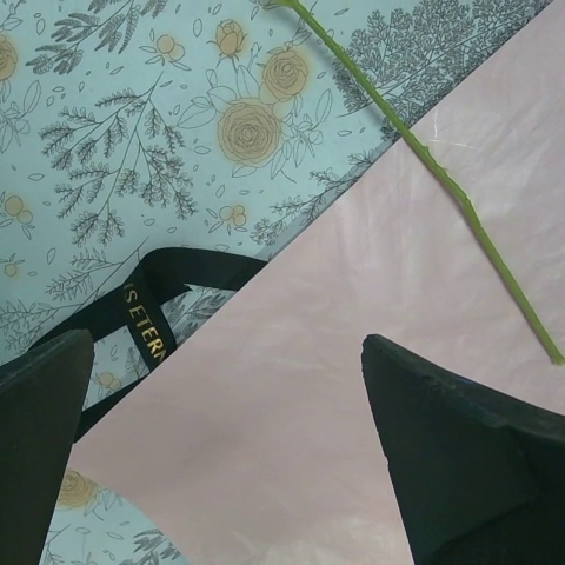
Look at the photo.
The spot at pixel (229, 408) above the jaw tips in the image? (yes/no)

no

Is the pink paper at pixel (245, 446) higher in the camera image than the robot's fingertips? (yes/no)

no

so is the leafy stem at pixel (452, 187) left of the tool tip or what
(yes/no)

no

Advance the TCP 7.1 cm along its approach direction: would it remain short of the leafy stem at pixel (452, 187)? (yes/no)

yes

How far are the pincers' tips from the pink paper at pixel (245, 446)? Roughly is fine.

around 21 cm

